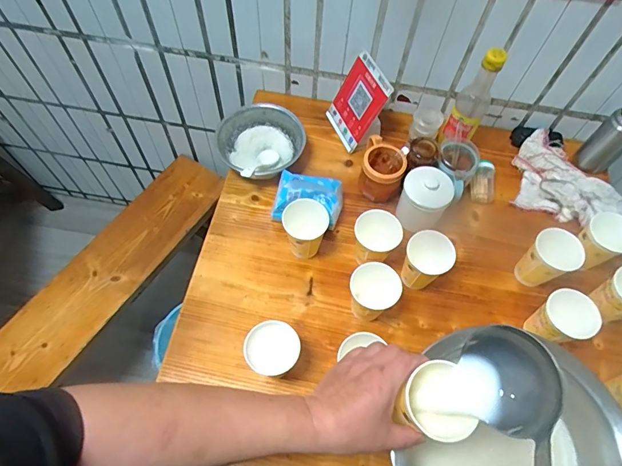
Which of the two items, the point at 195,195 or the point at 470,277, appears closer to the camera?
the point at 470,277

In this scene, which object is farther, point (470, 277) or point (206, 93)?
point (206, 93)

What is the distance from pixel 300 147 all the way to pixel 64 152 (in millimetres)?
978

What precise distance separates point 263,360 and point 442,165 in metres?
0.484

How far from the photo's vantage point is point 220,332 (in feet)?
2.307

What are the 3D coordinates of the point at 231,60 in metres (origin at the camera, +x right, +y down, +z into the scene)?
(-0.179, -0.387, 0.922)

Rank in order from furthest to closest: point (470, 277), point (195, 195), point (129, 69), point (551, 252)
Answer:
point (195, 195) → point (129, 69) → point (470, 277) → point (551, 252)

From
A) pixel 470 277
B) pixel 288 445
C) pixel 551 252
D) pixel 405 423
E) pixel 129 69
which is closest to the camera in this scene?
pixel 288 445

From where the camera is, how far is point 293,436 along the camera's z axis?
1.260 ft

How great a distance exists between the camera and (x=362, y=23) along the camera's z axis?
0.793 meters

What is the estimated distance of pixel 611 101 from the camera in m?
0.827

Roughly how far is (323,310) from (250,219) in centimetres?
23.6

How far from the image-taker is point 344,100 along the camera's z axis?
88.7cm

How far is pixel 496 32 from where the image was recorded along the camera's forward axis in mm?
754

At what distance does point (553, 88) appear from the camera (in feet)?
2.724

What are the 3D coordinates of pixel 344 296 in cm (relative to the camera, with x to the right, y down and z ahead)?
(6.0, 11.3, 73.8)

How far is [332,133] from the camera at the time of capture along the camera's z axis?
3.105 ft

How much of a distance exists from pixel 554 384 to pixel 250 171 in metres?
0.593

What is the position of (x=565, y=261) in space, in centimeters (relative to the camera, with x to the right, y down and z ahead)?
(41.3, 4.7, 66.8)

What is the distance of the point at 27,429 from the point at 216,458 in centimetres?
15.2

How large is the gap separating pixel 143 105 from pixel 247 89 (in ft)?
1.025

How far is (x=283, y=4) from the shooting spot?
0.792 m

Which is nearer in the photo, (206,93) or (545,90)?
(545,90)
